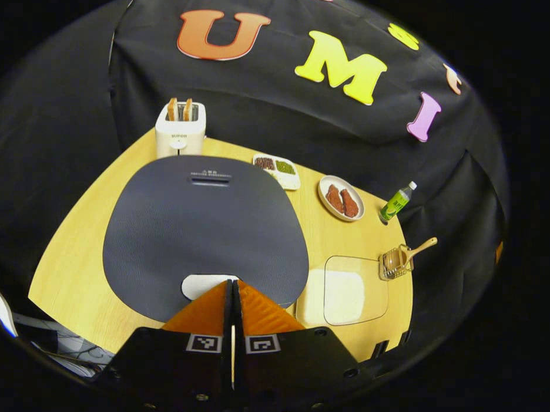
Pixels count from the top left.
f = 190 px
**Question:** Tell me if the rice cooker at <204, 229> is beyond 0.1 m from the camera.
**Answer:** yes

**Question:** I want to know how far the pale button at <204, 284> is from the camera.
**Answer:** 0.125 m

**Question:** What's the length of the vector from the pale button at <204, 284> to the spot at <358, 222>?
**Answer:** 0.541 m

